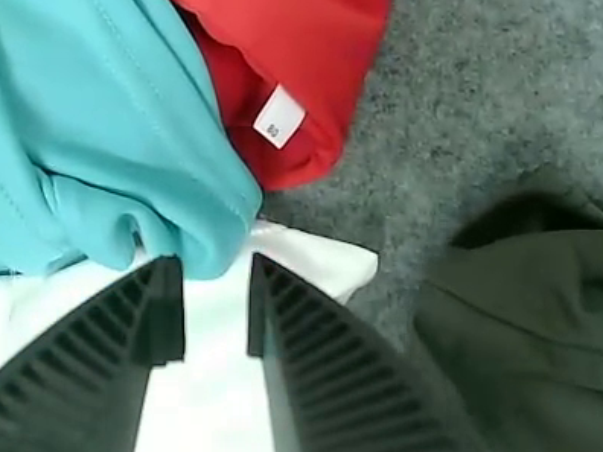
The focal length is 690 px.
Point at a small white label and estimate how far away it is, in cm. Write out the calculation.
Position in the image: (279, 120)
Edges: (265, 137), (293, 99)
Size in the image = sqrt((293 - 265)**2 + (137 - 99)**2) = 47 px
Actual size ~ 1.3 cm
Distance from the camera = focal length * actual size / size in the image = 690 * 1.3 / 47 = 19.1 cm
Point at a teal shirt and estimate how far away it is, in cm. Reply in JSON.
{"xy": [69, 143], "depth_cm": 16.9}
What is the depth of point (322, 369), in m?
0.099
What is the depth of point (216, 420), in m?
0.236
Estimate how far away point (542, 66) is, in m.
0.225
